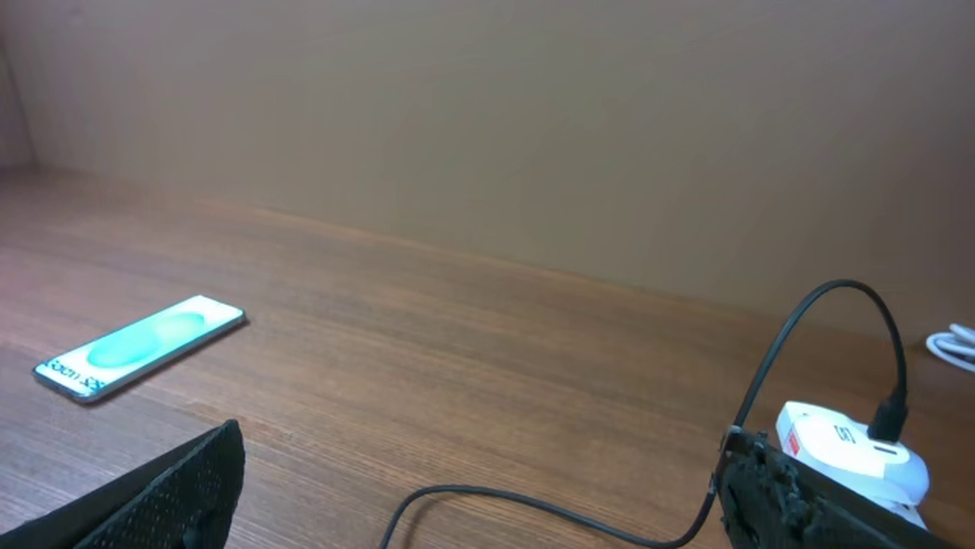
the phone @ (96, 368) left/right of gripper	Left
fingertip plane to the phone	23 centimetres
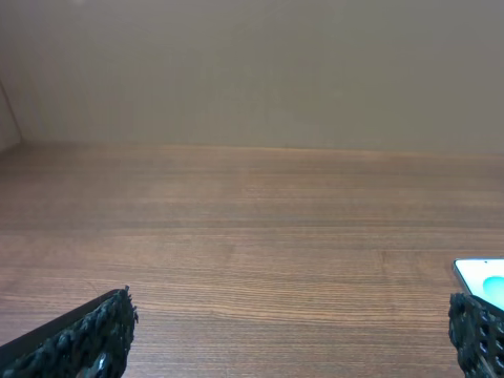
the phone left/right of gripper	Right
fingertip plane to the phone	19 centimetres
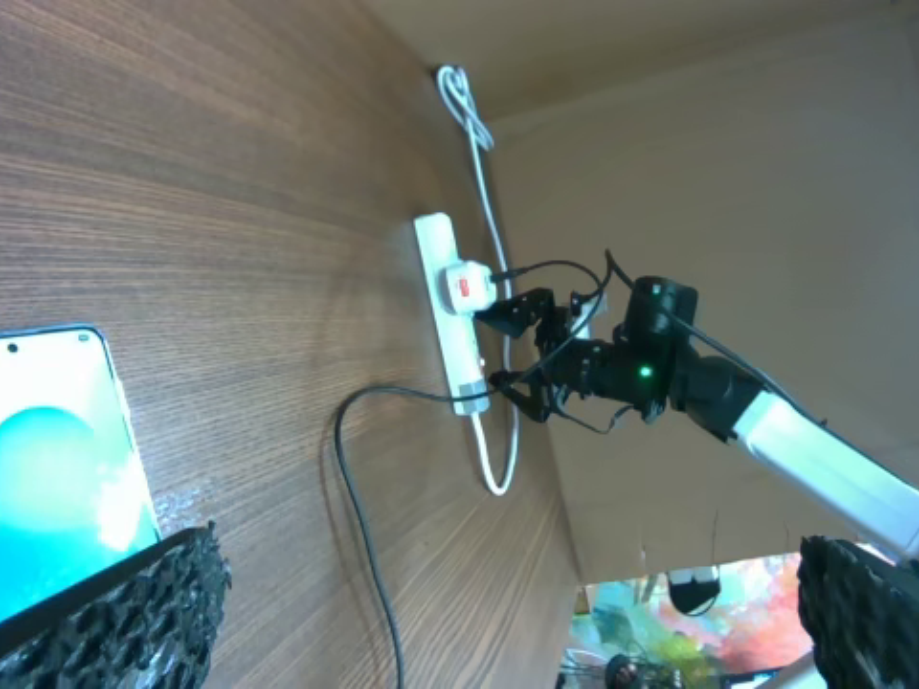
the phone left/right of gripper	Left
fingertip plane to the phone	9 centimetres
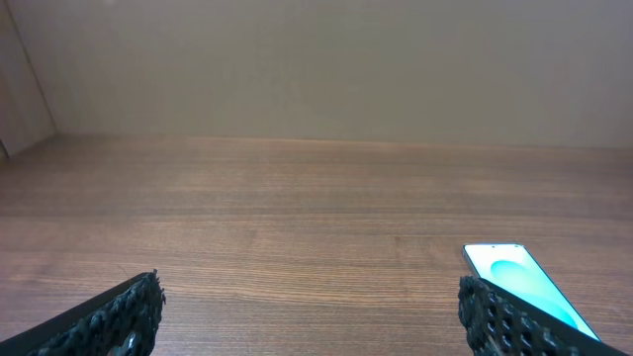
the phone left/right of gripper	Right
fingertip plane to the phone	19 centimetres
